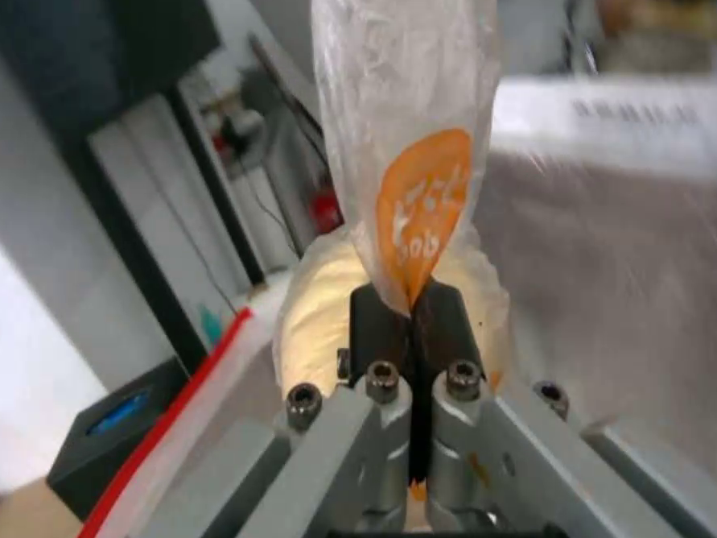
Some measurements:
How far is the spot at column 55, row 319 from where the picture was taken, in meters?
Approximately 0.71 meters

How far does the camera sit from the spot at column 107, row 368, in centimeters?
Approximately 79 centimeters

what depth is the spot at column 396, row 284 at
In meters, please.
Approximately 0.12 meters

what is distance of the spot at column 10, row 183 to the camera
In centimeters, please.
Approximately 69 centimeters

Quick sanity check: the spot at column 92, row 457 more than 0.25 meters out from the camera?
Yes

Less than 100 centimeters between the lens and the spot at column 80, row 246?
Yes

